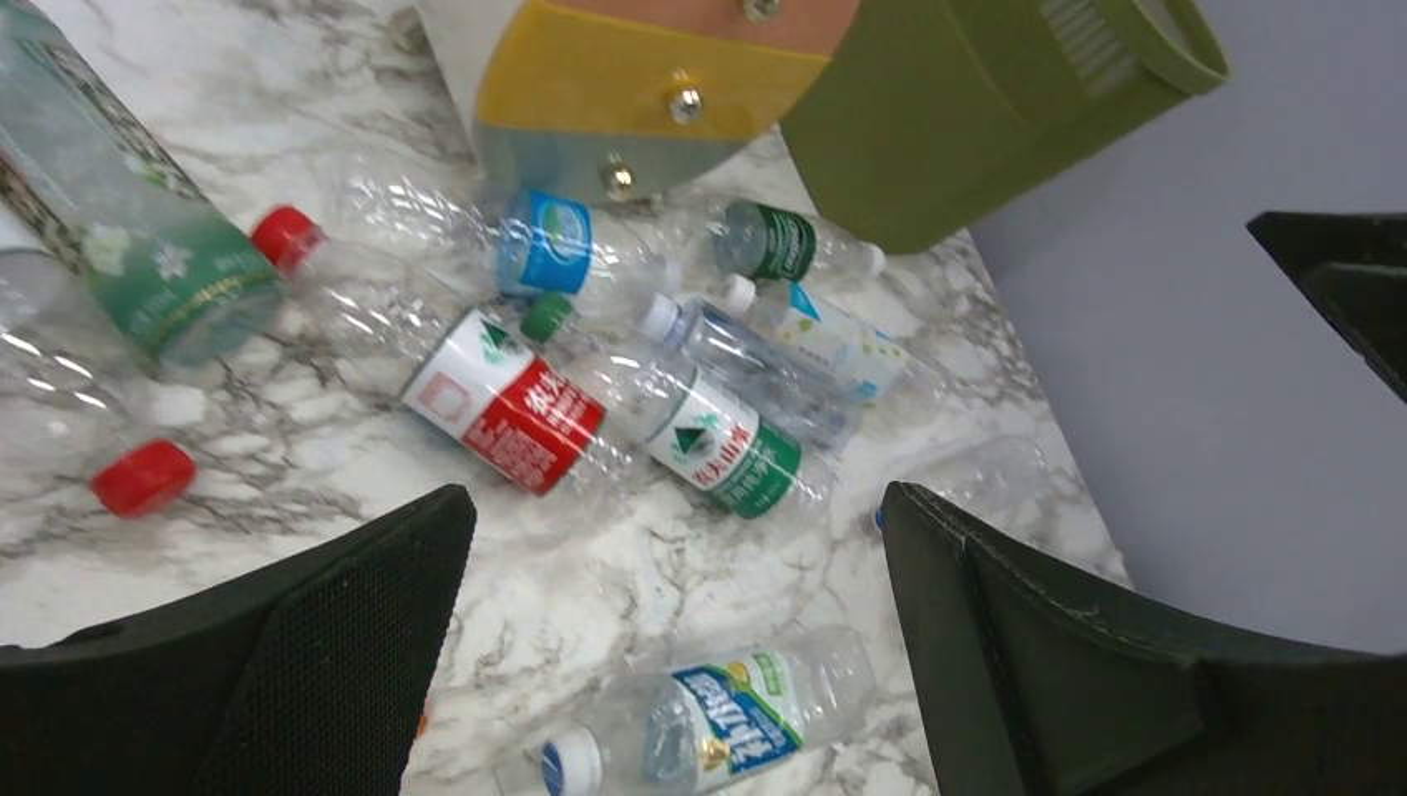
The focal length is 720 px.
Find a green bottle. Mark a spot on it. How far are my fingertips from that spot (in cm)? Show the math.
Where the fingertips would meet: pixel (674, 496), depth ≈ 14.9 cm
Green bottle: pixel (100, 191), depth ≈ 29.2 cm
Ahead = object depth - fingertip depth = 29.2 - 14.9 = 14.3 cm
Right of the fingertips ≈ -24.3 cm
Down from the fingertips ≈ -10.7 cm
Total distance = √(ahead² + right² + down²) = √(14.3² + (-24.3)² + (-10.7)²) = 30.2 cm
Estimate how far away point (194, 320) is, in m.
0.303
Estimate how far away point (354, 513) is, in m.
0.358
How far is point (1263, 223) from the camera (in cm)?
38.9
